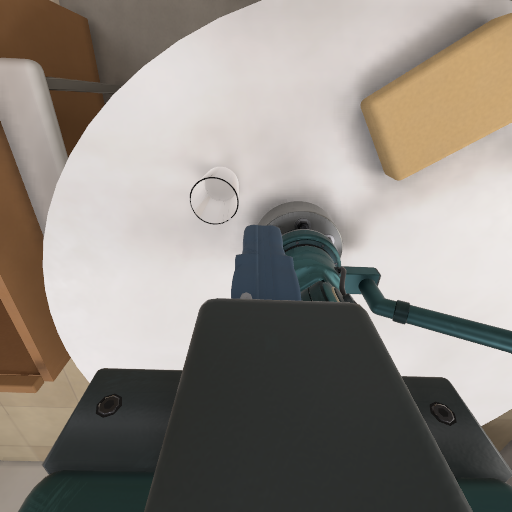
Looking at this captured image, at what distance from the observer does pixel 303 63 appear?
0.363 metres

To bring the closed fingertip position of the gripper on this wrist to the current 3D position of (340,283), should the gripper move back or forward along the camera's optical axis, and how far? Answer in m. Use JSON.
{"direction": "forward", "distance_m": 0.152}

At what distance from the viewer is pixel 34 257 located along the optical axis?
0.709m

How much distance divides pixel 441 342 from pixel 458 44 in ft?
1.860

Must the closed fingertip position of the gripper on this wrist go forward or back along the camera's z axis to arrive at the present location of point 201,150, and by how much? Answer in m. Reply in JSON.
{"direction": "forward", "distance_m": 0.249}

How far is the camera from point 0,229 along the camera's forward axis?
610 millimetres

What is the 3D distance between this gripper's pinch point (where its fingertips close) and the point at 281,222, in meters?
0.264

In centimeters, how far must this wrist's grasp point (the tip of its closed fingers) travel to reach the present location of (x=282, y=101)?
30.2

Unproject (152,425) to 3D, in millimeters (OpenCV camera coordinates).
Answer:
(-19, 32, 51)

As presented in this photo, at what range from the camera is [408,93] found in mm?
337

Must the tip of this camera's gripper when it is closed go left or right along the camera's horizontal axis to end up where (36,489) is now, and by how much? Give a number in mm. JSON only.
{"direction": "left", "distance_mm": 38}

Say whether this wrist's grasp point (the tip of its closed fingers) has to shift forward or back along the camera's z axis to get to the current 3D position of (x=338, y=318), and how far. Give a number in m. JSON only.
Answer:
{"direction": "back", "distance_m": 0.121}

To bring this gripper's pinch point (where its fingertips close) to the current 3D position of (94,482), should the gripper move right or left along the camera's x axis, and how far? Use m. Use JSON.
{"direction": "left", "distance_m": 0.029}

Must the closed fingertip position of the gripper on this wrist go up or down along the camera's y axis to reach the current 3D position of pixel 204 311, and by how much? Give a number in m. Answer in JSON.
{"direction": "down", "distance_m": 0.021}

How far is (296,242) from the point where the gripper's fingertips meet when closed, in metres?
0.219

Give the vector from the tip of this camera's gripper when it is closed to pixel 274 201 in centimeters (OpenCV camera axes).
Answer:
(2.7, -8.0, 28.9)

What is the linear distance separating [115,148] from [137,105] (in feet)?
0.241

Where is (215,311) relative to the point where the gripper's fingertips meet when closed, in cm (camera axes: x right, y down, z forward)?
(-1.1, 2.1, -12.1)

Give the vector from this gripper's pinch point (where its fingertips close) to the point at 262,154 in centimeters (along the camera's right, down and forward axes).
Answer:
(0.6, -14.5, 25.2)

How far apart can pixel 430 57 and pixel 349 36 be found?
11.3 cm
